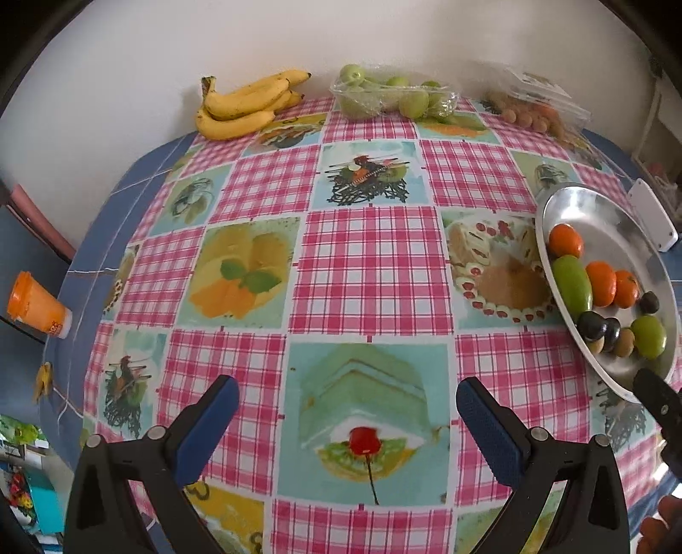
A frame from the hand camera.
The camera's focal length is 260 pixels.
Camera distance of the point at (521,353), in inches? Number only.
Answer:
6
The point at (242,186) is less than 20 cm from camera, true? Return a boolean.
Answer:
false
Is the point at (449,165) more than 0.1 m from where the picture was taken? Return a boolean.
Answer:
true
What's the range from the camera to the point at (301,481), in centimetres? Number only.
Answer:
14
